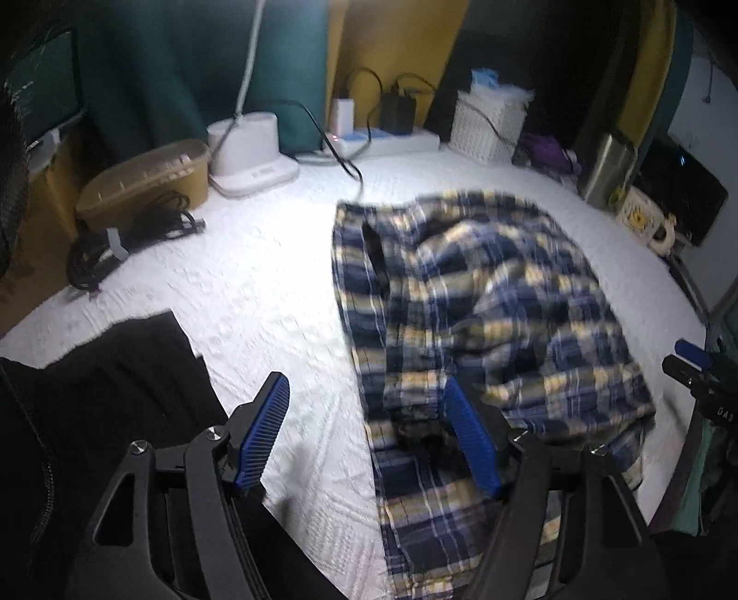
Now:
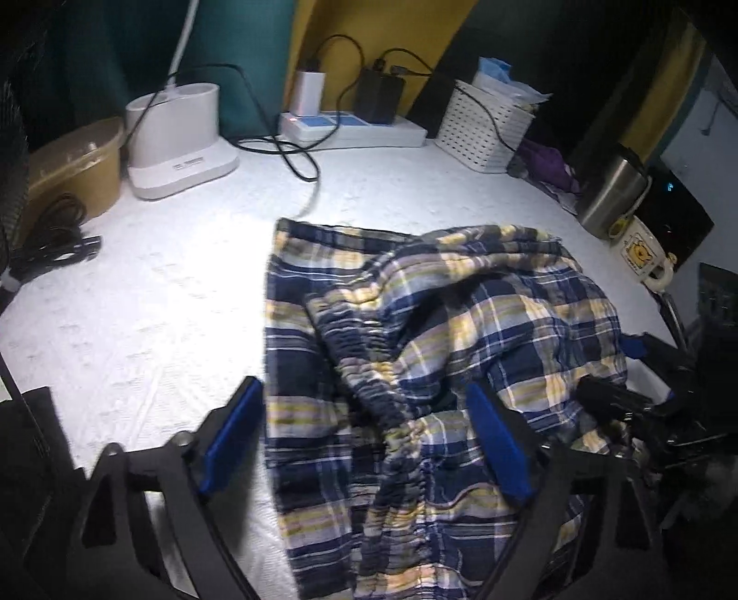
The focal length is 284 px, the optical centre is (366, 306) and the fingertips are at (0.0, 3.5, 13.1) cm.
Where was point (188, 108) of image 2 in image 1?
[255, 131]
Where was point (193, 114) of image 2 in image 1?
[259, 136]
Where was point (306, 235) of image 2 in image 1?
[357, 210]
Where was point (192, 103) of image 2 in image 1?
[257, 127]
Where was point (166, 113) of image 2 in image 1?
[240, 136]
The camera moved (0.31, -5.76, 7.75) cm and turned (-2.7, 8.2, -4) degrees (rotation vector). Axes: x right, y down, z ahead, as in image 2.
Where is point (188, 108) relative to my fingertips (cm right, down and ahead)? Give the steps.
Same point in image 1: (255, 131)
Lens distortion: too large to triangulate
Depth ≈ 16.3 cm
Right of the camera ≈ -15.4 cm
Down from the camera ≈ -17.1 cm
From the fingertips = (right, down, depth) - fingertips = (-15.4, -17.1, 16.3) - (0.0, 3.5, 13.1) = (-15.4, -20.6, 3.2) cm
Would closing now pinch that exact spot? no
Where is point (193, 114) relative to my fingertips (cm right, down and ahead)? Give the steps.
Same point in image 1: (259, 136)
Lens distortion: too large to triangulate
Depth ≈ 17.2 cm
Right of the camera ≈ -15.3 cm
Down from the camera ≈ -16.9 cm
From the fingertips = (right, down, depth) - fingertips = (-15.3, -16.9, 17.2) - (0.0, 3.5, 13.1) = (-15.3, -20.4, 4.1) cm
Would closing now pinch that exact spot? no
